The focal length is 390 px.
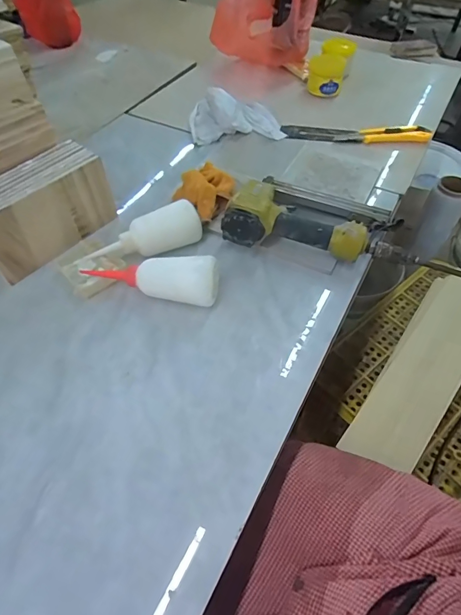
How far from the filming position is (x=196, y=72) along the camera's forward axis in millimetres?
909

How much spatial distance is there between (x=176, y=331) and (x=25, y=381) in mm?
182

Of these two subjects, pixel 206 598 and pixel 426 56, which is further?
pixel 426 56

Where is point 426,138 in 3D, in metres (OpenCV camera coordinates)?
(0.379, -0.326, 0.752)

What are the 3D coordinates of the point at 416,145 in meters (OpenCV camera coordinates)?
(0.363, -0.316, 0.759)

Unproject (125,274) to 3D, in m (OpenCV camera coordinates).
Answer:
(-0.139, -0.043, 0.516)

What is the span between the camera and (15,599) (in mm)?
325

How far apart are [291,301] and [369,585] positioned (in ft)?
1.030

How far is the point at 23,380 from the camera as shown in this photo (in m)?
0.449

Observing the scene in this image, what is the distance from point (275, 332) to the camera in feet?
1.613

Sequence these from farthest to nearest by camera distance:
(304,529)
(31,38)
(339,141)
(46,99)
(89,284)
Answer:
(31,38)
(46,99)
(339,141)
(89,284)
(304,529)

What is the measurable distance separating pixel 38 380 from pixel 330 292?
1.242 feet

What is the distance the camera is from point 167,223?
54.0cm

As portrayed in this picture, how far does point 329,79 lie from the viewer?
33.19 inches

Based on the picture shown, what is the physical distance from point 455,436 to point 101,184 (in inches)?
32.64

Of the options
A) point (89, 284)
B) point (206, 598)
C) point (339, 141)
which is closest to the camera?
point (206, 598)

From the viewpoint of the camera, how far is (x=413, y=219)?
1.264 m

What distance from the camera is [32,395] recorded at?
43.8cm

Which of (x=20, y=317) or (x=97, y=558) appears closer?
(x=97, y=558)

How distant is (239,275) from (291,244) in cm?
8.9

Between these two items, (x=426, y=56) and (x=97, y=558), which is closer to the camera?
(x=97, y=558)

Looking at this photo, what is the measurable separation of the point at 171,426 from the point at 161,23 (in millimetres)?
1657

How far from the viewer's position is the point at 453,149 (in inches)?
51.04
